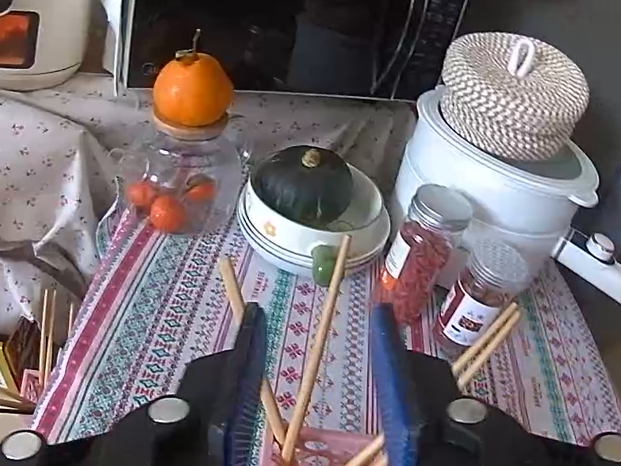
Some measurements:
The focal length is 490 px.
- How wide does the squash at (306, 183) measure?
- 10.1 centimetres.
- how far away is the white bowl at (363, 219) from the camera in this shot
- 53.6 centimetres.
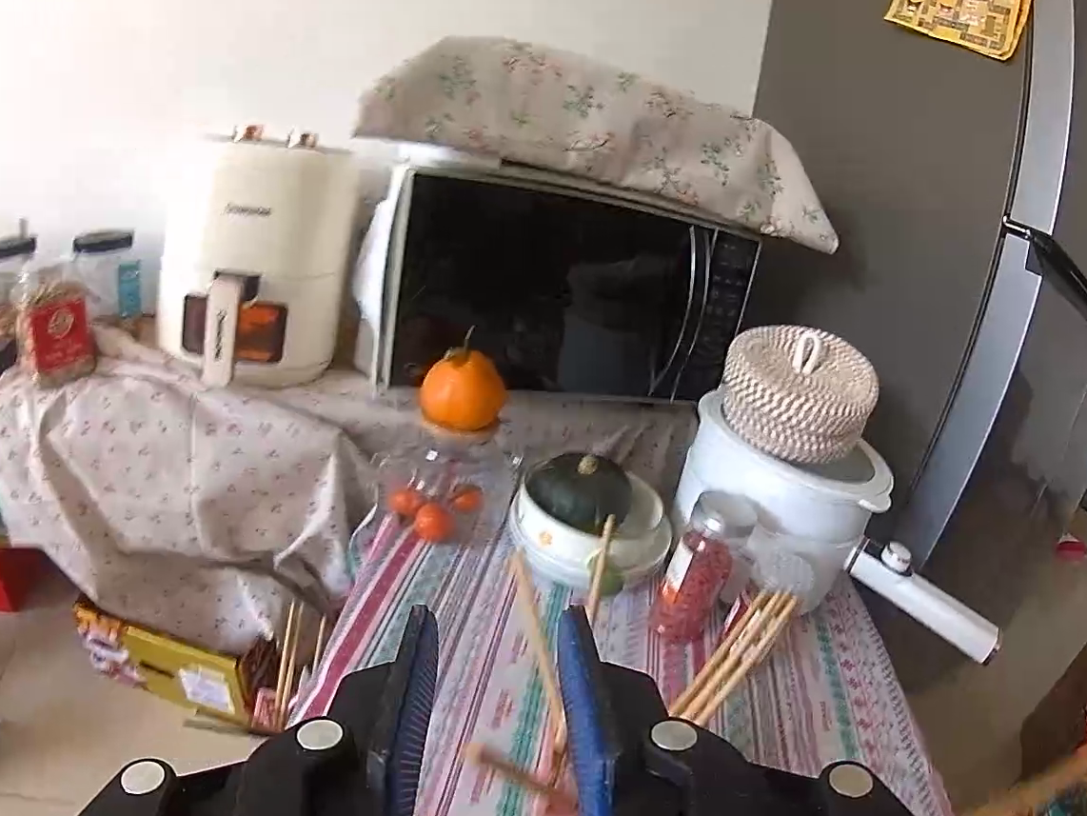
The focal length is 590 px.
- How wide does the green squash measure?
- 10.3 centimetres.
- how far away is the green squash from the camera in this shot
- 57.9 centimetres.
